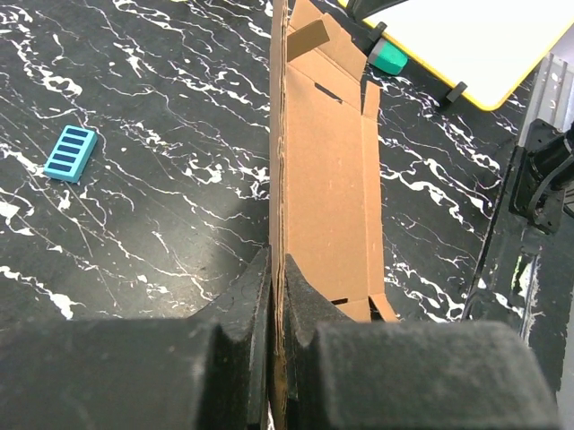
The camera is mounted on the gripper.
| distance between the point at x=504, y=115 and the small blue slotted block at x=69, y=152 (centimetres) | 60.9 |
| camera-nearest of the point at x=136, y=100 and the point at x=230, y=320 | point at x=230, y=320 |
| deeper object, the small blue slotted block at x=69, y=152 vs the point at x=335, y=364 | small blue slotted block at x=69, y=152 |
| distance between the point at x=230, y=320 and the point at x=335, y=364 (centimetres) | 5.0 |
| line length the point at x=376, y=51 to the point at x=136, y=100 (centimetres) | 34.3 |
